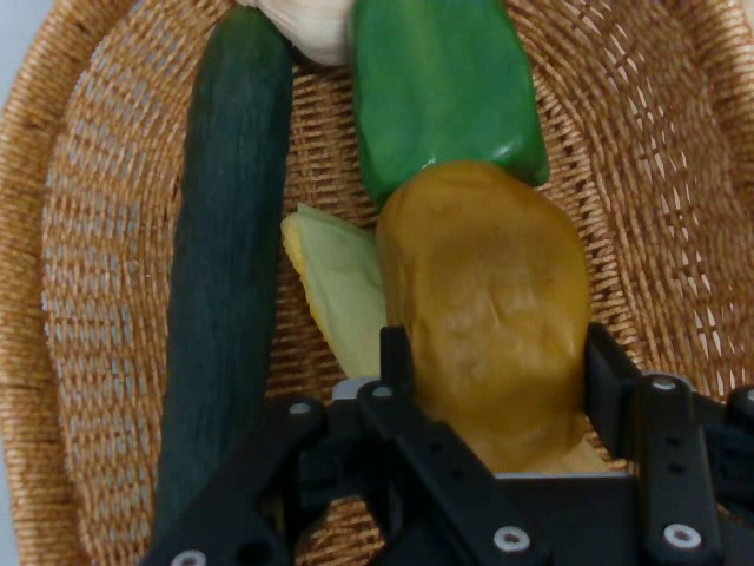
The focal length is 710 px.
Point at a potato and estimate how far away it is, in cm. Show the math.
Position in the image: (483, 296)
Edge pixels: (405, 328), (589, 310)
Size in pixels = √((589 − 405)² + (328 − 310)²) = 185 px
Real size ≈ 4.6 cm
Distance = focal length × real size ÷ size in pixels = 710 × 4.6 ÷ 185 = 17.7 cm
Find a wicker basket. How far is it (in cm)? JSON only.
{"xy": [660, 153], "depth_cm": 24.3}
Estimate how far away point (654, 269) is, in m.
0.249
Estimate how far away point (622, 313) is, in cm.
25.4
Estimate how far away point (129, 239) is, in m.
0.287
